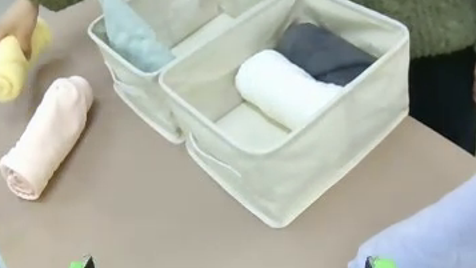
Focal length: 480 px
Which edge of the photo, left or right, is the dark grey towel located at column 310, row 47 nearer to?
right
If a marble started at the pink towel located at column 55, row 127 and rolled straight toward the right edge of the photo, would it cross the photo's centre line?
yes
